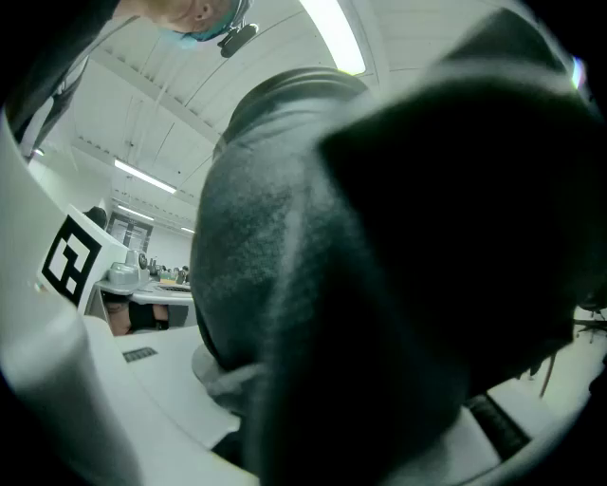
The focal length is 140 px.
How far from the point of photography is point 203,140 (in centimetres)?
141.7

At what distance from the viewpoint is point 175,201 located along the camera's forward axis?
113.49 inches

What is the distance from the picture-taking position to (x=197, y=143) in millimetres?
1460

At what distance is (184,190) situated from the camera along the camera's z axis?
7.998 ft

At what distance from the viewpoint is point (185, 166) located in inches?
71.84

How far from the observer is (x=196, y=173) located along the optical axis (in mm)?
2020

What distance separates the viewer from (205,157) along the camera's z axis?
1.713 m

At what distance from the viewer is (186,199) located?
259.3 cm
